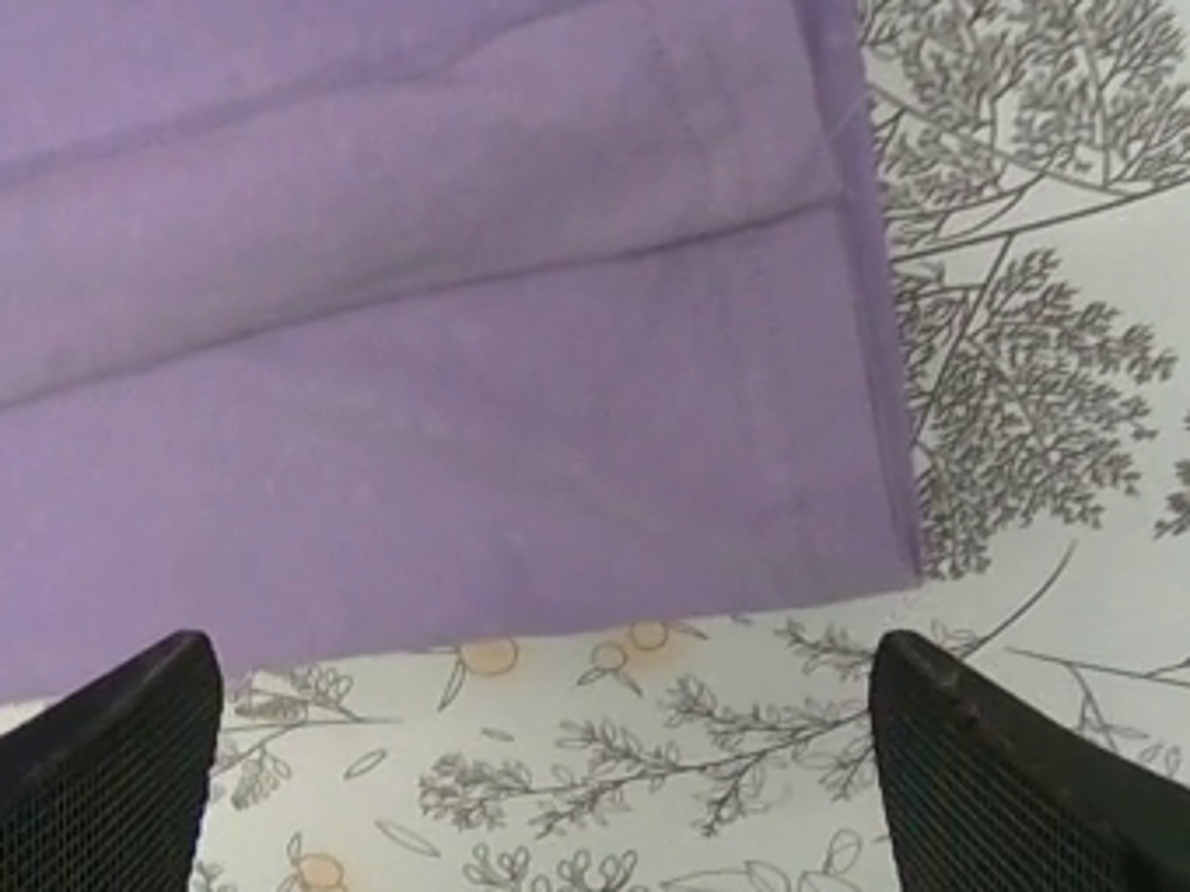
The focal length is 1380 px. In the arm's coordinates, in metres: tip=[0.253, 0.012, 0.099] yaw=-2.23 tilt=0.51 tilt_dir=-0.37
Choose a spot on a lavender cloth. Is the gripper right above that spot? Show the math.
Lavender cloth: at (120, 134)
Spot straight below the gripper: (632, 405)
Error right in the image ≈ -0.086 m
Error up in the image ≈ 0.042 m
Image right, in the arm's axes = (cos(yaw), sin(yaw)) = (cos(-2.23), sin(-2.23)) = (-0.612, -0.790)
Image up, in the arm's axes = (-sin(yaw), cos(yaw)) = (0.790, -0.612)
Move = error right · image right + error up · image up = -0.086 · (-0.612, -0.790) + 0.042 · (0.790, -0.612) = (0.086, 0.042) m
Target = tip + move = (0.253, 0.012) + (0.086, 0.042) = (0.339, 0.054) m
Distance to move = √(0.086² + 0.042²) = 0.096 m
Lined up (within 0.02 m)? 0.096 ≥ 0.02, so no
